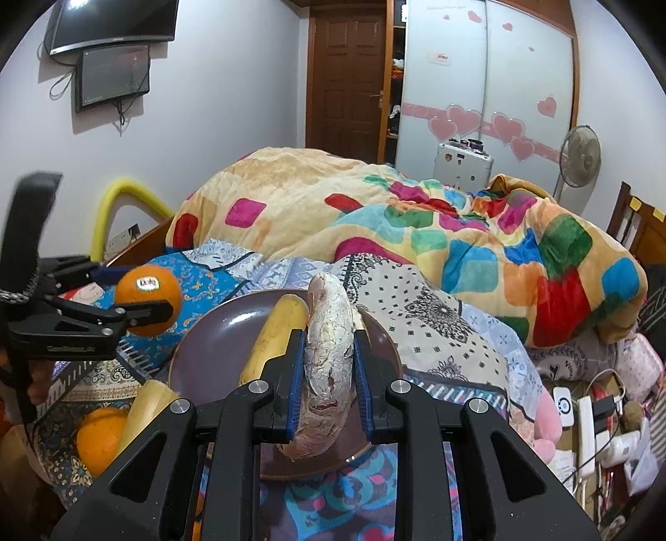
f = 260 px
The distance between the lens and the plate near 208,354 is twenty-one centimetres.
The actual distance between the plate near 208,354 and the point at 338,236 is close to thirty centimetres.
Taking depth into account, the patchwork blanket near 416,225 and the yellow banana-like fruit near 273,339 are forty-seven centimetres apart.
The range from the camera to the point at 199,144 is one hundred thirty-five centimetres.
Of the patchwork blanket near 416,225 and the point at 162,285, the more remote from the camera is the patchwork blanket near 416,225.
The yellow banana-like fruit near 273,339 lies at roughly nineteen centimetres from the camera.
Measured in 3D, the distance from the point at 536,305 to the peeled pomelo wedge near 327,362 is forty-eight centimetres.
